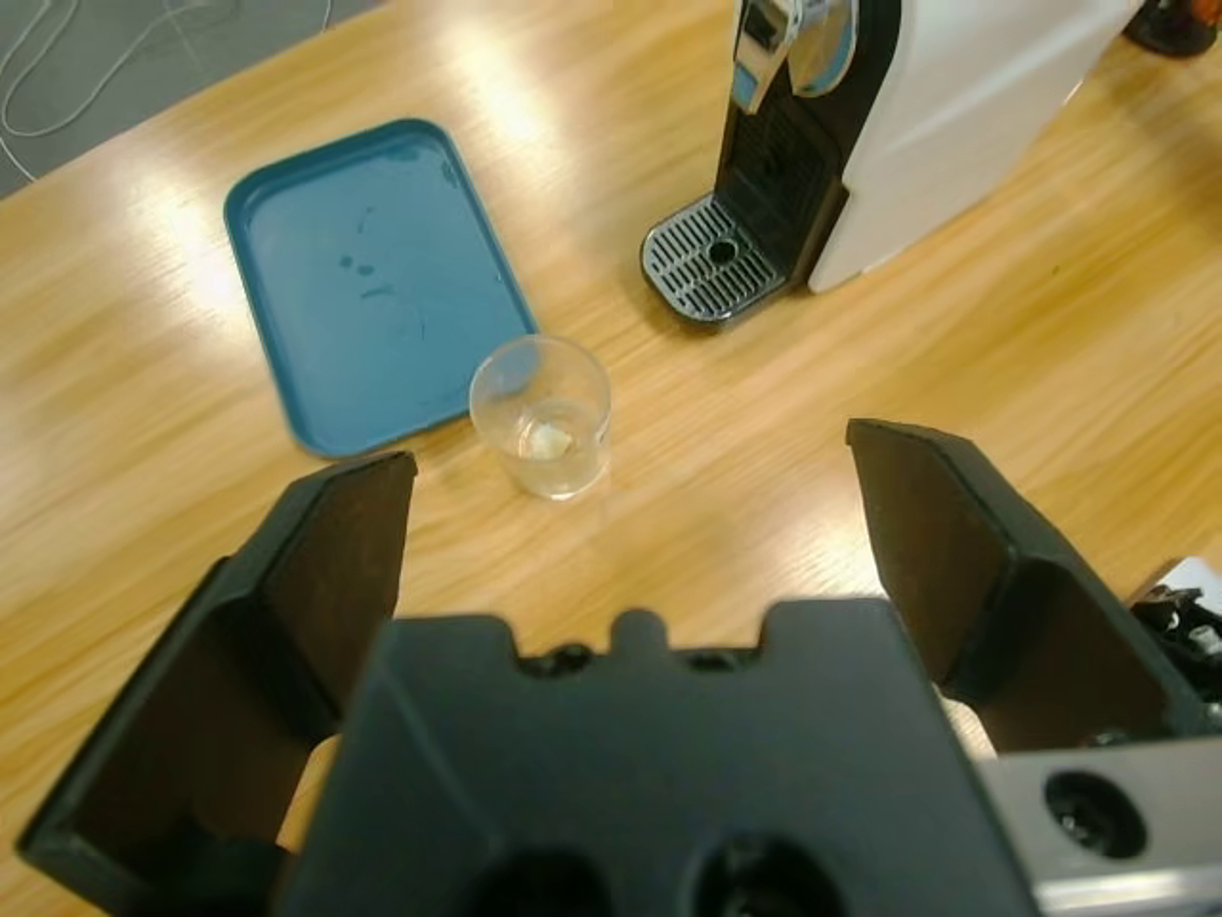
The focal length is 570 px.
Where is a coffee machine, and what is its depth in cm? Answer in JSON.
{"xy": [881, 113], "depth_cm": 24.7}
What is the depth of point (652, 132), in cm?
43.3
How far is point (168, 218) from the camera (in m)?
0.41
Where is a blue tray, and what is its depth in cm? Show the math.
Location: (384, 295)
Opposite edges: (258, 330), (495, 242)
Size in the image = √((495 - 258)² + (330 - 242)²) = 253 px
Physical size ≈ 17.1 cm
Depth = focal length · physical size / size in the image = 570 · 17.1 / 253 = 38.5 cm
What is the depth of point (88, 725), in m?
0.32
